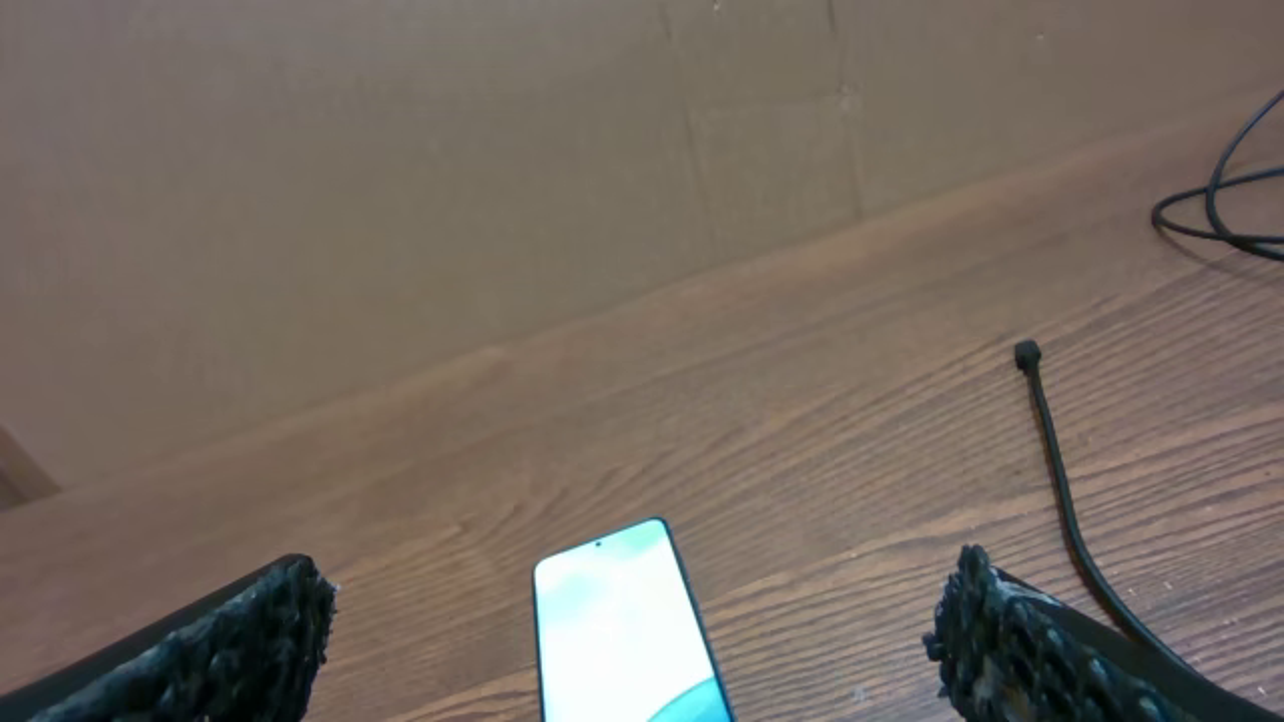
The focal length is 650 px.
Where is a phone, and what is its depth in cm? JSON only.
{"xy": [626, 654], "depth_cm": 28.1}
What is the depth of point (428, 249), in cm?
58.5
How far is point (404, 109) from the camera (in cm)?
53.4
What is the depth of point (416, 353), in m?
0.623
